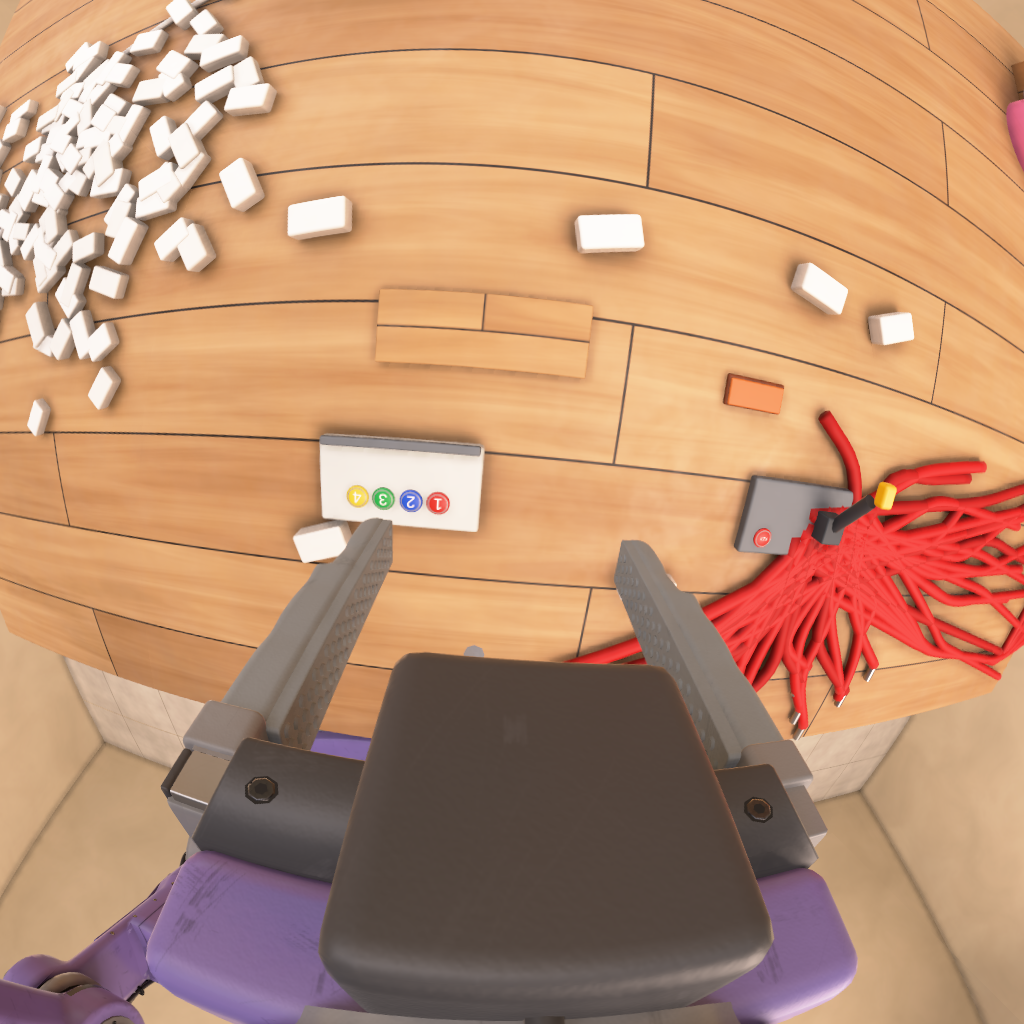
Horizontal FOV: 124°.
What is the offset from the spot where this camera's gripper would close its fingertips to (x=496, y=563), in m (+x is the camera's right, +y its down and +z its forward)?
(-0.012, 0.033, 0.262)

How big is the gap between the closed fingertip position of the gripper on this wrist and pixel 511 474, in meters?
0.236

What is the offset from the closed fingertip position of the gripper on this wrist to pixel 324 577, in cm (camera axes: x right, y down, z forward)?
(-4.8, 0.4, -4.8)

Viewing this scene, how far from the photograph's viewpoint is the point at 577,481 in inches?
15.87

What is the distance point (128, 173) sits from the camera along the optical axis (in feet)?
0.890

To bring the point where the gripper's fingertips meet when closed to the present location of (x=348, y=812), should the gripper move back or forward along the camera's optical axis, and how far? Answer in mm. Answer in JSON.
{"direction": "back", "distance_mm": 120}

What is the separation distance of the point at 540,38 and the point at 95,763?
2962 mm

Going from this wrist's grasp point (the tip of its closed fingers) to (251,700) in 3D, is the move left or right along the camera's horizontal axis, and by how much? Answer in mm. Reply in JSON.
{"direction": "left", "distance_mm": 46}

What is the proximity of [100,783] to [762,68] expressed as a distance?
9.943ft

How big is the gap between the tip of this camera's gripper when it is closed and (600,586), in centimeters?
29.1

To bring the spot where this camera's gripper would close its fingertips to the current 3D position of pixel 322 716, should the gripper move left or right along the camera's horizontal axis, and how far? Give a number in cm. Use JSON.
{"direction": "left", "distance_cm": 4.0}

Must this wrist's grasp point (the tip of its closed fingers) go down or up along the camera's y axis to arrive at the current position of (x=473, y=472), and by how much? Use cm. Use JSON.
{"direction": "up", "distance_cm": 4.6}

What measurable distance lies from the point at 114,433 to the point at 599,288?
50.0 centimetres

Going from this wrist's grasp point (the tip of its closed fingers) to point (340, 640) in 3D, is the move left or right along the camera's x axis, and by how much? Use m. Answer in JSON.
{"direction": "left", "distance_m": 0.039}

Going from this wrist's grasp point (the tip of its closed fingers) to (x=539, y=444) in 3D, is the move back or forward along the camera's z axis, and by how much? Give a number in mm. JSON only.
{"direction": "forward", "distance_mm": 223}

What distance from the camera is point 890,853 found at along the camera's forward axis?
1.391m

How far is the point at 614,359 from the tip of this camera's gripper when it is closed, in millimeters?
256

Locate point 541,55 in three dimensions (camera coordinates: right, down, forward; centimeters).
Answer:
(2.5, -38.2, 26.6)

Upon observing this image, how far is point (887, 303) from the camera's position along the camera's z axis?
338 millimetres

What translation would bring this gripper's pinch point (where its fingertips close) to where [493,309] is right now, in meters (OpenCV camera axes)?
(-0.012, -0.171, 0.177)
